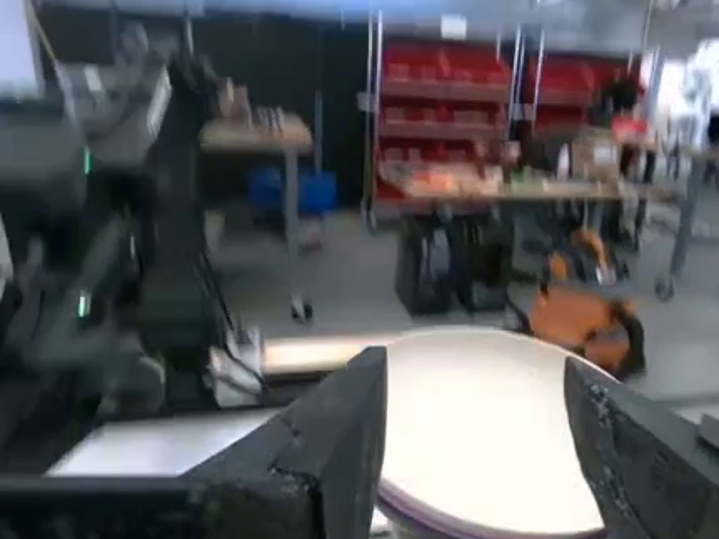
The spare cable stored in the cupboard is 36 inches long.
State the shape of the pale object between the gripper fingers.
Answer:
It has a rounded, disc-like shape.
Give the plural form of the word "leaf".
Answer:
The plural of "leaf" is "leaves".
dist the beige plate at pixel (489, 413) to the spot at (42, 362), in m? Roughly is fine.
Answer:
About 0.3 m.
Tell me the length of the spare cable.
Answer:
36 inches
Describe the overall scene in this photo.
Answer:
The view shows a blurry indoor workspace with tables, red shelving and bags on a grey floor in the background. In the foreground, dark gripper fingers sit on either side of a pale, rounded object. Dark equipment with small green lights stands on the left.
How far is the spot at (461, 142) from the spot at (629, 339), in m? Roughly is fine.
Answer:
About 2.1 m.
